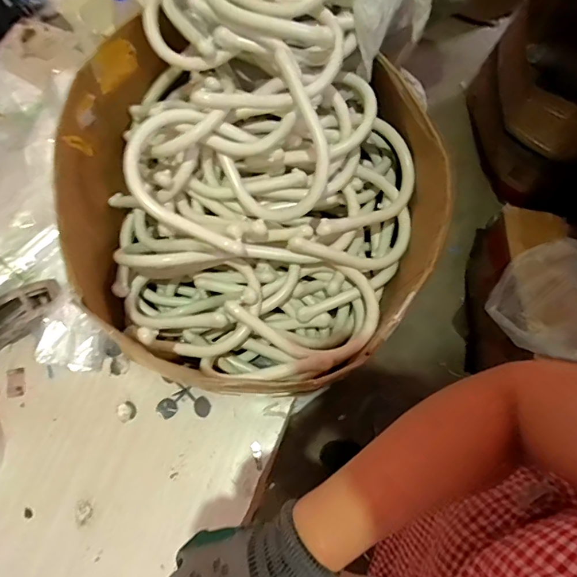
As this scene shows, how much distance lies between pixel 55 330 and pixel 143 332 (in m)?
0.35

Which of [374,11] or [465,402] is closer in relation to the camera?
[465,402]

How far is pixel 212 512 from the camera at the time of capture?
82.0 centimetres

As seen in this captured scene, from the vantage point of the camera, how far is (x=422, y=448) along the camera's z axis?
358mm

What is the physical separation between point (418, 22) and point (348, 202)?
32.56 inches

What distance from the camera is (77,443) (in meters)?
0.86

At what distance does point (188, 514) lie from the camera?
2.696 ft

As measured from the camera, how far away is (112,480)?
839 millimetres

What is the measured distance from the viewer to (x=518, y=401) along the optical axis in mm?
335

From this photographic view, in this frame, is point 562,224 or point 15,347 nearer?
point 15,347

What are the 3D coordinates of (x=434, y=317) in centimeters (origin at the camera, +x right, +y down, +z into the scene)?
(53.3, 10.6, 163.9)

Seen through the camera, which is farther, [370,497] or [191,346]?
[191,346]

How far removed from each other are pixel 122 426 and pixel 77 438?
8.8 centimetres

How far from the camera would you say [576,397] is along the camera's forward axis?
0.975 ft

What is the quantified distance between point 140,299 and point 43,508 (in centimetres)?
42.0

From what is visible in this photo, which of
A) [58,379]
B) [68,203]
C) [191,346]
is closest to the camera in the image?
[68,203]

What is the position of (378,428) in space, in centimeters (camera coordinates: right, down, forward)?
(28.7, 44.3, 143.4)

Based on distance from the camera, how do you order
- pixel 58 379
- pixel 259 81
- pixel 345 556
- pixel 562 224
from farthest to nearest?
pixel 562 224, pixel 58 379, pixel 259 81, pixel 345 556

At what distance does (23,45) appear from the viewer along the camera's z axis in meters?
1.16

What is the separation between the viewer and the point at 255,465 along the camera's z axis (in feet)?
2.78

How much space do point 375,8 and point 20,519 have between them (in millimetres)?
1051

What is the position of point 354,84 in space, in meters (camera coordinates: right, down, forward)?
(0.110, -0.340, 0.741)

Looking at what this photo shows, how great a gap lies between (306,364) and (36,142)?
76.6 centimetres
